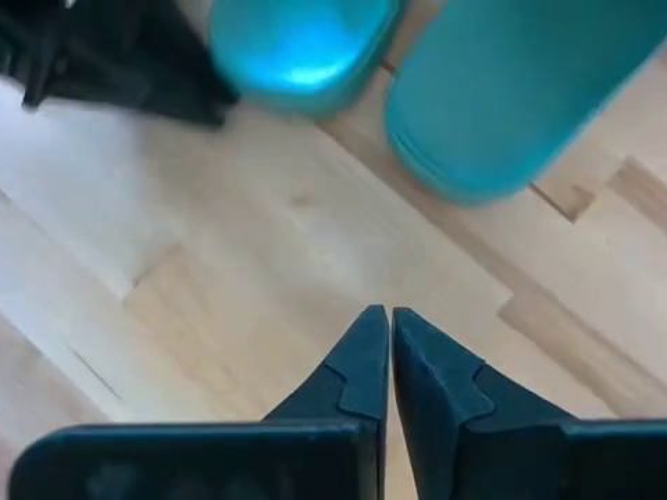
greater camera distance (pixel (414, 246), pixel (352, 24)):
pixel (414, 246)
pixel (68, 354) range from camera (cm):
23.4
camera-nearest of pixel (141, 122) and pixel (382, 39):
pixel (382, 39)
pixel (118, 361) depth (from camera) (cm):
23.0
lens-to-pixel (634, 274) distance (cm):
20.5
